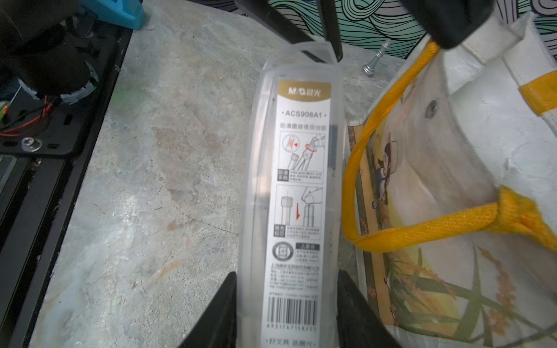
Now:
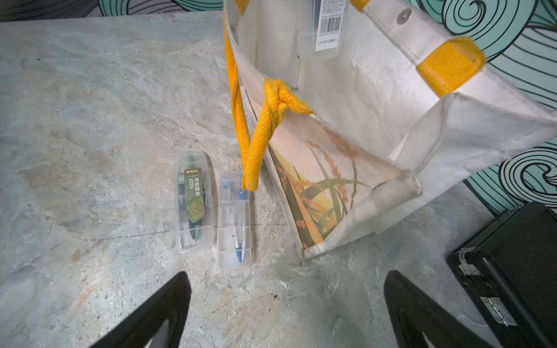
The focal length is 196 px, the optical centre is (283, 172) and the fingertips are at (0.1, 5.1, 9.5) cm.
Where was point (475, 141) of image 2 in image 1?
out of view
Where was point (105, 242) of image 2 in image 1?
[196, 224]
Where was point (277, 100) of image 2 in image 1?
[517, 219]
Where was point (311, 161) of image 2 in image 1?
[461, 263]
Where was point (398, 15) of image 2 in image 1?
out of view
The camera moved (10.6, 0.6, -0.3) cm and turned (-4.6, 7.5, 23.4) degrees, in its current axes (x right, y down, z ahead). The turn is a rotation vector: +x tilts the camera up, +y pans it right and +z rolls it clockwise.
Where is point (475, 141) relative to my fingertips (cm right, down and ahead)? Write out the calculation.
Same point in image 1: out of view, so can't triangulate
Estimated depth ≈ 14.1 cm
Right of the camera ≈ 13.9 cm
Down from the camera ≈ -2.1 cm
From the fingertips = (right, down, depth) − fingertips = (13.9, -2.1, 14.1) − (0.1, 5.1, 9.5) = (13.8, -7.2, 4.6) cm
Would the fingertips close on that exact spot? no
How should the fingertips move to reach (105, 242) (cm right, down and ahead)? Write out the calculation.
Same point in image 1: (196, 224)
Lens distortion: small
Without the rotation = (196, 224) rotated by (4.6, -7.5, -23.4) degrees = (193, 247)
Parallax in x = 193 − 105 = 88 px
Pixels from centre = 193 − 283 = -90 px
Depth = (focal length × move right − pixels from centre × move ahead) ÷ parallax = (196 × 10.6 − (-90) × (-0.3)) ÷ 88 = (2077.6 − 27) ÷ 88 = 2050.6 ÷ 88 = 23.3 cm
Right of the camera ≈ -21.3 cm
Down from the camera ≈ 7.9 cm
From the fingertips = (right, down, depth) − fingertips = (-21.3, 7.9, 23.3) − (0.1, 5.1, 9.5) = (-21.4, 2.8, 13.8) cm
Would the fingertips close on that exact spot? no
